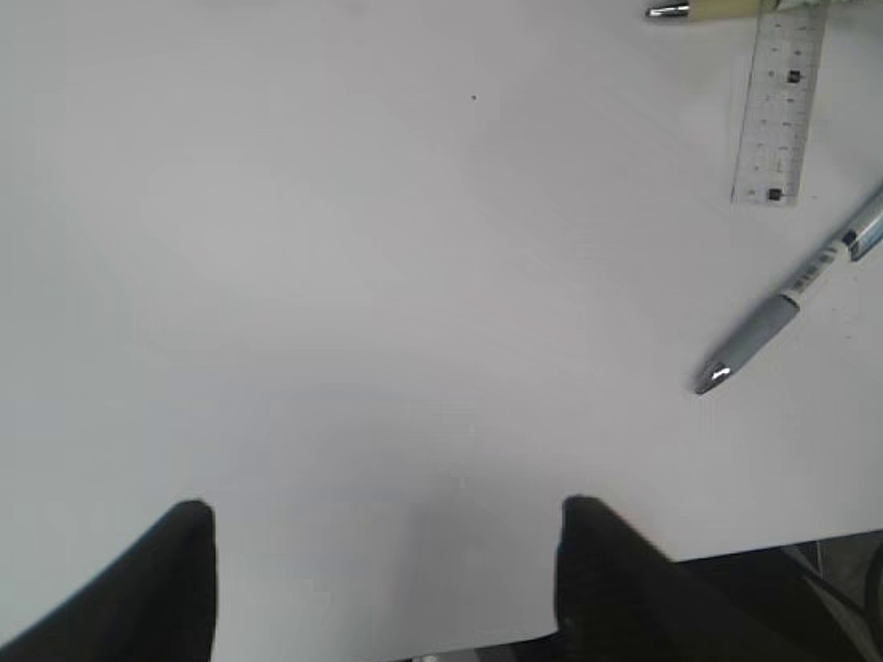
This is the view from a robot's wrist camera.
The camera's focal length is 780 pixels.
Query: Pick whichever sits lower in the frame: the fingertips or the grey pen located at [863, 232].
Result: the fingertips
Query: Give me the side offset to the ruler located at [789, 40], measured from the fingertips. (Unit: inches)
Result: 7.0 in to the right
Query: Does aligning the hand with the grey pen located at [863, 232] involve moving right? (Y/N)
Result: Y
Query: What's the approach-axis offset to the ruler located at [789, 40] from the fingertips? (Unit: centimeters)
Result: 27.3 cm
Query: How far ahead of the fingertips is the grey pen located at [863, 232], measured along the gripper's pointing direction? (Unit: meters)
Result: 0.241 m
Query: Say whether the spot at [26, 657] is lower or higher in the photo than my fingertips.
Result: lower
